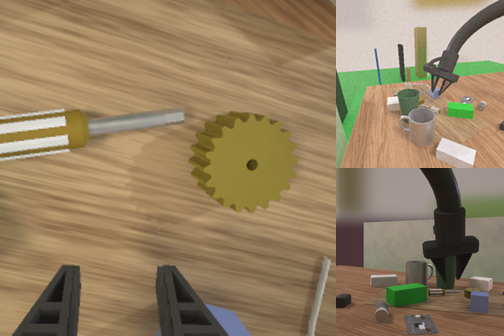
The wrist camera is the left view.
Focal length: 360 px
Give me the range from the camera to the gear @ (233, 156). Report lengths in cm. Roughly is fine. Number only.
18
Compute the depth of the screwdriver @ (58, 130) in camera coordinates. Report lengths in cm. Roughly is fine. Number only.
15
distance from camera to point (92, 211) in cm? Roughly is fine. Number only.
19
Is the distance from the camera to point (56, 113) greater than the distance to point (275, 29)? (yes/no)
no
